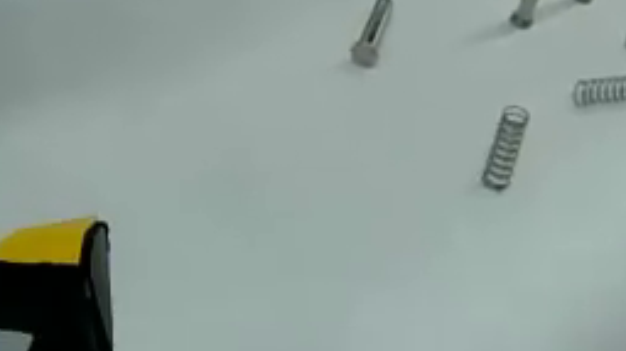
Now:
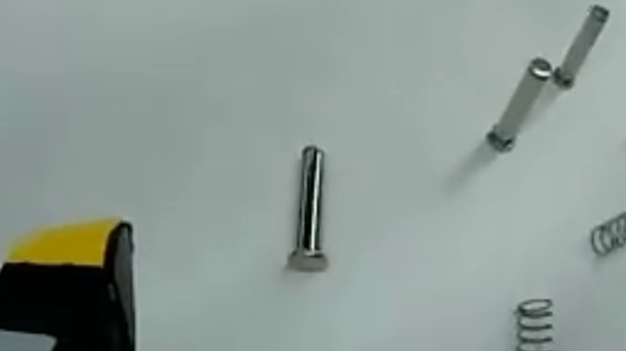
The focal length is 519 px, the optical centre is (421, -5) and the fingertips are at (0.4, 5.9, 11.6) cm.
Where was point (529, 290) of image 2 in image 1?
[516, 111]
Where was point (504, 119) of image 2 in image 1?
[522, 2]
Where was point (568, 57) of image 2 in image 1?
out of view
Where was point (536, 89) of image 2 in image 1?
out of view
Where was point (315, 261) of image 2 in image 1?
[371, 55]
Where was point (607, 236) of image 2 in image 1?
[587, 93]
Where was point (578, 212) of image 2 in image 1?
[568, 73]
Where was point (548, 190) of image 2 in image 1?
[549, 58]
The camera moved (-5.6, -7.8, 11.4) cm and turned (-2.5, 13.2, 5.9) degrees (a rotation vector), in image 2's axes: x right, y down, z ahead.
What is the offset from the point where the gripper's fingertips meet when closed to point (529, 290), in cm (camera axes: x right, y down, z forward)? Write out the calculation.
In image 1: (516, 111)
Lens distortion: too large to triangulate
Estimated depth ≈ 20.3 cm
Right of the camera ≈ 4.8 cm
Down from the camera ≈ 13.3 cm
Offset = (right, down, depth) − fingertips = (4.8, 13.3, 20.3) − (0.4, 5.9, 11.6) = (4.4, 7.4, 8.7) cm
If I closed now, would that point be between the fingertips? no
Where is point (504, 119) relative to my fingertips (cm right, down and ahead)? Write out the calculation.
In image 1: (522, 2)
Lens distortion: small
Without the rotation = (522, 2) rotated by (2.5, -13.2, -5.9) degrees = (400, -25)
Parallax in y = -25 − 119 = -144 px
Pixels from centre = -25 − (-5) = -20 px
Depth = (focal length × move down − pixels from centre × move ahead) ÷ parallax = (519 × (-7.8) − (-20) × 11.4) ÷ (-144) = (-4048.2 − (-228)) ÷ (-144) = -3820.2 ÷ (-144) = 26.5 cm
Right of the camera ≈ 4.3 cm
Down from the camera ≈ 6.5 cm
Offset = (right, down, depth) − fingertips = (4.3, 6.5, 26.5) − (0.4, 5.9, 11.6) = (3.9, 0.6, 14.9) cm
If I closed now, would that point be between the fingertips? no
